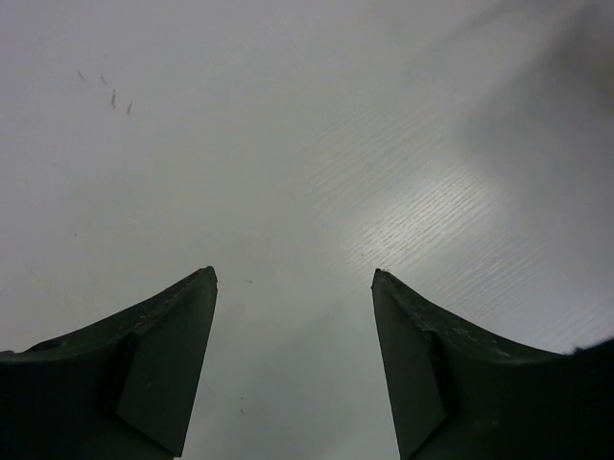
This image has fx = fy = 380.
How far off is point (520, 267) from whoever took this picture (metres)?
0.27 m
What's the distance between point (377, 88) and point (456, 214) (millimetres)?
119 mm
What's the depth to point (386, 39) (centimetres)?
31 cm
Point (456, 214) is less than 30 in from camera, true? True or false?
true
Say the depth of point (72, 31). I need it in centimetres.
33 cm
